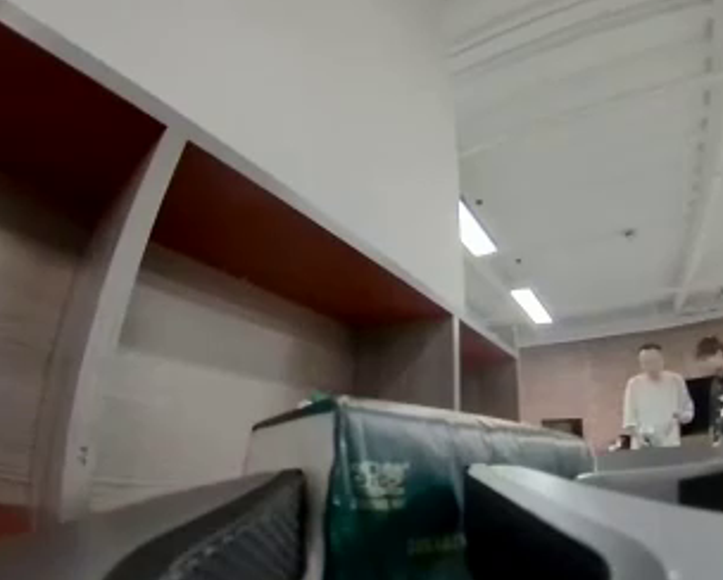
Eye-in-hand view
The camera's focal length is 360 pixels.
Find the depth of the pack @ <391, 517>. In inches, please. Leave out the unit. 3.4
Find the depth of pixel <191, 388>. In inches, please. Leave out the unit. 10.6
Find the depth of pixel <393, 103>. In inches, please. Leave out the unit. 26.3
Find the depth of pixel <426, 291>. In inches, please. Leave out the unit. 13.0
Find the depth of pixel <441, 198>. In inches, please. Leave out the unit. 30.0
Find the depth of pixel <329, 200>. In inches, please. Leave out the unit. 17.9
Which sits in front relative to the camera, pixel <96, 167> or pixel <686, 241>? pixel <96, 167>
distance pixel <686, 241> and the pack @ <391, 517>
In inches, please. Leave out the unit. 153.3
